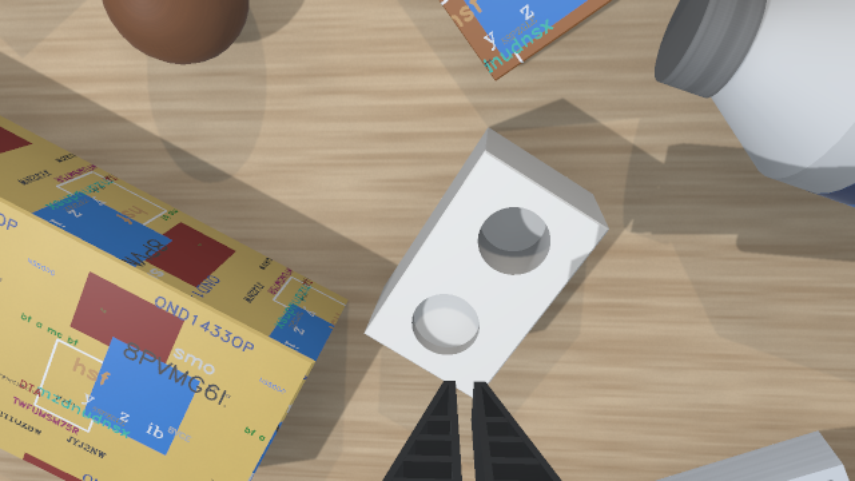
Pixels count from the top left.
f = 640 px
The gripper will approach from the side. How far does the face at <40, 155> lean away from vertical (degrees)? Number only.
0

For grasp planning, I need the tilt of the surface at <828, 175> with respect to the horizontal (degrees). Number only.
50

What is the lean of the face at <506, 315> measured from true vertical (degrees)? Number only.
90

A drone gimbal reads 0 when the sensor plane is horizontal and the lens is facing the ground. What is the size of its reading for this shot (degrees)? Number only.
21

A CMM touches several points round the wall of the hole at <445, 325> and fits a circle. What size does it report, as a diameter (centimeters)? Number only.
2.0

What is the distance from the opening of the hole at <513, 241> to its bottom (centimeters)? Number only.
1.9

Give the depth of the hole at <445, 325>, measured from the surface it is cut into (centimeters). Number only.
0.5

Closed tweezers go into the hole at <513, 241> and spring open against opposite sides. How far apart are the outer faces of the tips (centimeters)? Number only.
2.0

